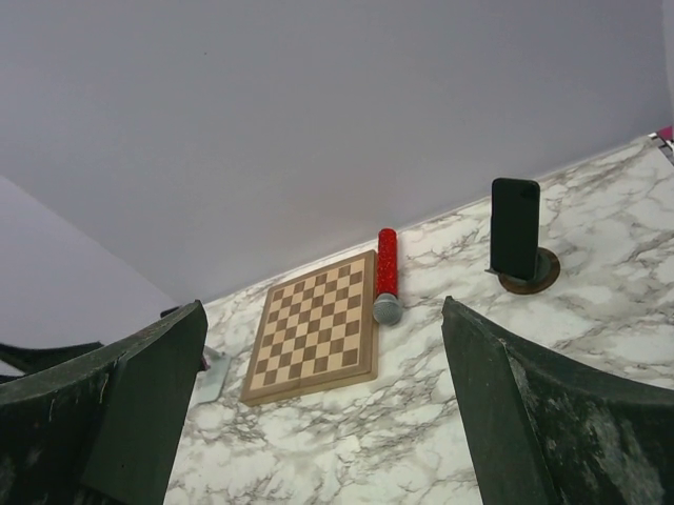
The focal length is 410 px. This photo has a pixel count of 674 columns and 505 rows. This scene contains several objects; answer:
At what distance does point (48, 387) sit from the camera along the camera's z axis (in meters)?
0.077

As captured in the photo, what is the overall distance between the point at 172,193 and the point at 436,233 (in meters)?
0.574

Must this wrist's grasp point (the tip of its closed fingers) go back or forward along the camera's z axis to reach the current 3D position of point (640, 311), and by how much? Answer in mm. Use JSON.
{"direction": "forward", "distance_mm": 380}

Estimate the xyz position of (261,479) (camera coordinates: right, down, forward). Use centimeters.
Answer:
(-12.9, 37.1, 67.8)

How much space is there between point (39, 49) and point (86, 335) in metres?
0.584

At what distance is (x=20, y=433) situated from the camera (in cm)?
6.3

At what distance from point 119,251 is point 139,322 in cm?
18.8

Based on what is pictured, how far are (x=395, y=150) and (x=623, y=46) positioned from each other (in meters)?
0.386

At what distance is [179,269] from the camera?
1.085 meters

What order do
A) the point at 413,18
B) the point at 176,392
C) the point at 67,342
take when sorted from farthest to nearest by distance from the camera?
the point at 67,342 > the point at 413,18 > the point at 176,392

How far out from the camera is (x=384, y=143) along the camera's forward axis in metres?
0.778

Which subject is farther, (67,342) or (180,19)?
(67,342)

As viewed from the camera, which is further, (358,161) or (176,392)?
(358,161)

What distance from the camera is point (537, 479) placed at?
0.254ft

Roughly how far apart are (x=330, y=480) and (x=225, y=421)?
0.291m

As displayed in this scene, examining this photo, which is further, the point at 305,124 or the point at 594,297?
the point at 305,124

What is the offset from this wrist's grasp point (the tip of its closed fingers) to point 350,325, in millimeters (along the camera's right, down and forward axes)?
(25, 111, 615)

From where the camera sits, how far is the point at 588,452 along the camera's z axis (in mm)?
61

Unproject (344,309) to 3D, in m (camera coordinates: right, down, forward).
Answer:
(0.010, 0.106, 0.799)

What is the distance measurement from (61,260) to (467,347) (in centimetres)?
106.3

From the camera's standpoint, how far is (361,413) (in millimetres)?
658

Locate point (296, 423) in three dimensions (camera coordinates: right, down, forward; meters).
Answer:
(-0.075, 0.293, 0.716)

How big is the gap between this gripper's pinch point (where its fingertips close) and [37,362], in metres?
0.500

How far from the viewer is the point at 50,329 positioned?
0.870m

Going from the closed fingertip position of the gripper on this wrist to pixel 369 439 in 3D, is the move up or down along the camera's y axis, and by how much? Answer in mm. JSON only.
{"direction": "down", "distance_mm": 259}

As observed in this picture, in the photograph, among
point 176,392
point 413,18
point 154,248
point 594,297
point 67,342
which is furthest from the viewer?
point 154,248

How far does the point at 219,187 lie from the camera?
0.883 meters
